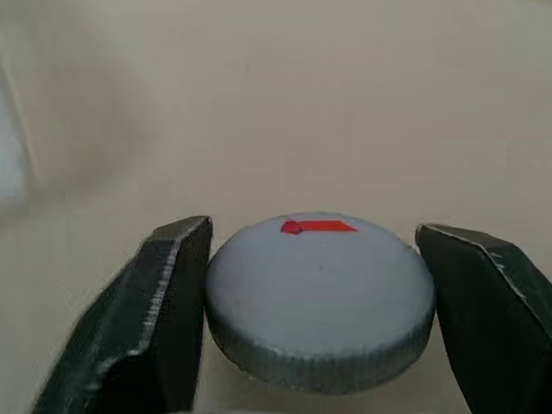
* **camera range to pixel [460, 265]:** 8.0 centimetres
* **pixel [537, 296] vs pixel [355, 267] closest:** Pixel [537, 296]
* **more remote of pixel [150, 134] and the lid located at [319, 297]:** Pixel [150, 134]
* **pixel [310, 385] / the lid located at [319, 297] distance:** 1.5 centimetres
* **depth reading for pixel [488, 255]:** 7.2 centimetres
